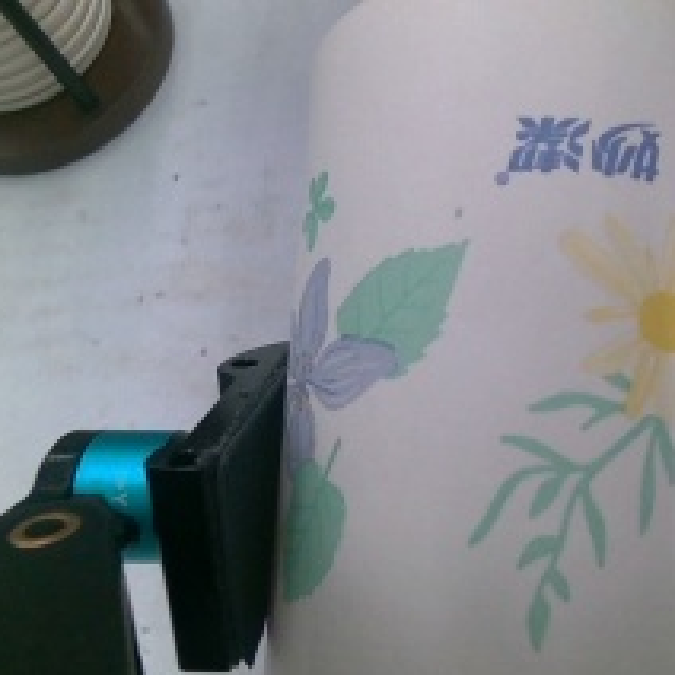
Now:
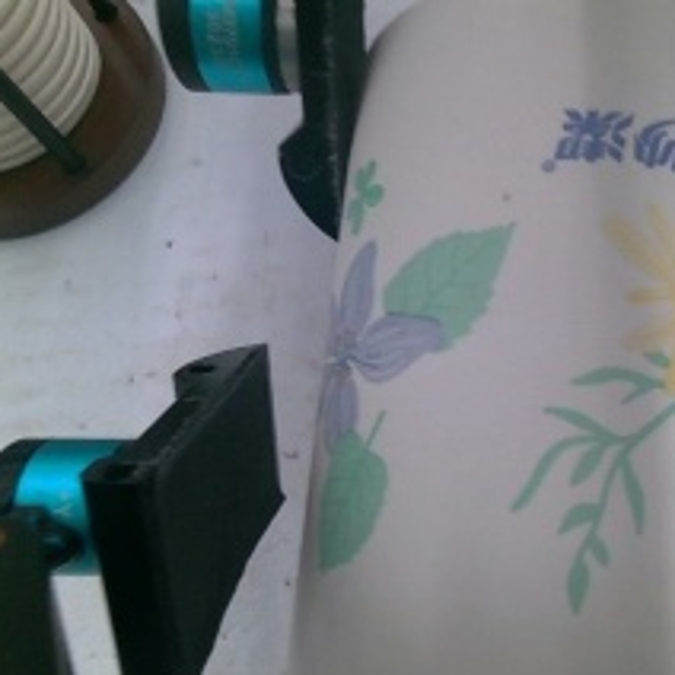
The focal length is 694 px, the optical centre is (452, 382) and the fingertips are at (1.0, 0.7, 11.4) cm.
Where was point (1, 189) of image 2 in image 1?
[20, 128]
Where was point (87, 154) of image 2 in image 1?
[100, 94]
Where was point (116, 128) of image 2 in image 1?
[127, 69]
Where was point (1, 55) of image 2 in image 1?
out of view
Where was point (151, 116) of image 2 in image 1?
[159, 59]
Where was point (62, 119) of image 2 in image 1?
[78, 58]
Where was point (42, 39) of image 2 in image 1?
out of view
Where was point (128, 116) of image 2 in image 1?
[138, 57]
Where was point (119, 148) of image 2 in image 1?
[129, 88]
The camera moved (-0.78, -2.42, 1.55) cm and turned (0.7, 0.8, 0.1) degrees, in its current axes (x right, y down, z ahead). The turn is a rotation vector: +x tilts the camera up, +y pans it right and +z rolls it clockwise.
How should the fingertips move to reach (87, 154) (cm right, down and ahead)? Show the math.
In image 1: (100, 94)
Lens distortion: small
With the camera's turn undone = (100, 94) rotated by (-0.7, -0.8, -0.1) degrees = (89, 102)
Shift in y = 102 − 154 = -52 px
Pixels from centre = 102 − 382 = -280 px
Depth = (focal length × move down − pixels from centre × move ahead) ÷ shift = (694 × (-2.42) − (-280) × 1.55) ÷ (-52) = (-1679.48 − (-434)) ÷ (-52) = -1245.48 ÷ (-52) = 24.0 cm
Right of the camera = (x − centre x) × depth ÷ focal length = (87 − 452) × 24.0 ÷ 694 = -12.6 cm
Down from the camera = (y − centre y) × depth ÷ focal length = (154 − 382) × 24.0 ÷ 694 = -7.9 cm
From the fingertips = (right, down, depth) − fingertips = (-12.6, -7.9, 24.0) − (1.0, 0.7, 11.4) = (-13.6, -8.6, 12.6) cm
Is that point where the fingertips would close? no
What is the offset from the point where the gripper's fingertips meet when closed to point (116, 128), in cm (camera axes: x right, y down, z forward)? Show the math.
In image 1: (127, 69)
Lens distortion: small
With the camera's turn undone = (127, 69) rotated by (-0.7, -0.8, -0.1) degrees = (116, 78)
Shift in y = 78 − 128 = -50 px
Pixels from centre = 78 − 382 = -304 px
Depth = (focal length × move down − pixels from centre × move ahead) ÷ shift = (694 × (-2.42) − (-304) × 1.55) ÷ (-50) = (-1679.48 − (-471.2)) ÷ (-50) = -1208.28 ÷ (-50) = 24.2 cm
Right of the camera = (x − centre x) × depth ÷ focal length = (116 − 452) × 24.2 ÷ 694 = -11.7 cm
Down from the camera = (y − centre y) × depth ÷ focal length = (128 − 382) × 24.2 ÷ 694 = -8.9 cm
From the fingertips = (right, down, depth) − fingertips = (-11.7, -8.9, 24.2) − (1.0, 0.7, 11.4) = (-12.7, -9.6, 12.8) cm
Is that point where the fingertips would close? no
